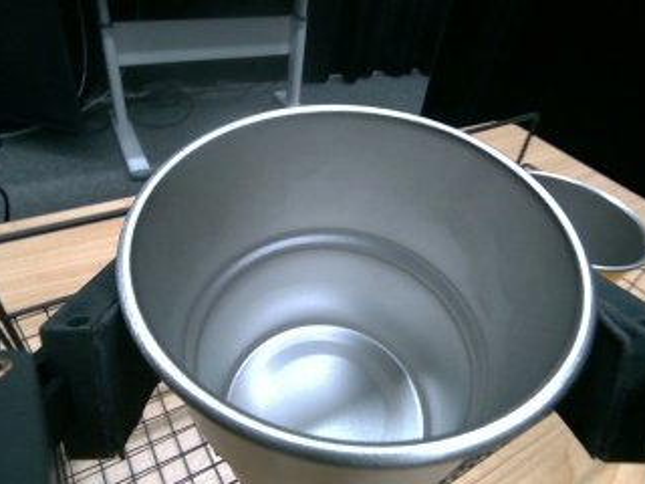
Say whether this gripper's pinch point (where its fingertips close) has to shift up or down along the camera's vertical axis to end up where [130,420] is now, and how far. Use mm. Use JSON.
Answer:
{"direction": "down", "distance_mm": 23}

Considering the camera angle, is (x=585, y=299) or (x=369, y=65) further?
(x=369, y=65)

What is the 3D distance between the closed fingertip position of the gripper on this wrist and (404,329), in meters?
0.025

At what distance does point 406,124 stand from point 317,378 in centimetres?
6.8

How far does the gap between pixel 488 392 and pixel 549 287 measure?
0.98 inches

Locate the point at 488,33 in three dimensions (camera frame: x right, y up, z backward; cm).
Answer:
(47.6, 60.2, -129.0)

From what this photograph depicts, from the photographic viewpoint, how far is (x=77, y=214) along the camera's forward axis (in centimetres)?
35.6

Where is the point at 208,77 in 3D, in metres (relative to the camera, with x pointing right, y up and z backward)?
(-0.549, 0.789, -2.064)

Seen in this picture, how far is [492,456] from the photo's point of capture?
0.256m

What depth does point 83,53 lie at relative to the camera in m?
1.602

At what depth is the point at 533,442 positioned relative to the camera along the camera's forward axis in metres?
0.265

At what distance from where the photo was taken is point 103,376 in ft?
0.207

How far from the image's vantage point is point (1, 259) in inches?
12.18

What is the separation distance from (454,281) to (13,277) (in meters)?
0.322

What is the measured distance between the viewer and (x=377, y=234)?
105 millimetres

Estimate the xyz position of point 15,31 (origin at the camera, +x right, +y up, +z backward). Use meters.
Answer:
(-0.886, 0.608, -1.193)

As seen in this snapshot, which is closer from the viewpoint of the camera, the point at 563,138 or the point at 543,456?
the point at 543,456

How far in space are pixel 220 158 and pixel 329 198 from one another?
0.028m

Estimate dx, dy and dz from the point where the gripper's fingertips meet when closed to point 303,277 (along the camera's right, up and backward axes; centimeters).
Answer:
(-0.7, -0.2, -0.1)

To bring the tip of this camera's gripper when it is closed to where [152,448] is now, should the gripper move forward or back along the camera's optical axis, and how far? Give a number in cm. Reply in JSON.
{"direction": "forward", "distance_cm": 11.4}

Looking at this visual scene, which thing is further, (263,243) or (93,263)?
(93,263)

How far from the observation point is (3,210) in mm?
1266

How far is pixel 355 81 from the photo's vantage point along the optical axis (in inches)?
91.50

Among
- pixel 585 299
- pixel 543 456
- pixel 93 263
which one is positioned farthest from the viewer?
pixel 93 263

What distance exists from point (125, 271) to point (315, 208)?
0.163 ft

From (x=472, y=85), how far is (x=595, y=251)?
1.271 metres

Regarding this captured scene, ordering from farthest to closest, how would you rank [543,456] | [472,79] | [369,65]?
1. [369,65]
2. [472,79]
3. [543,456]
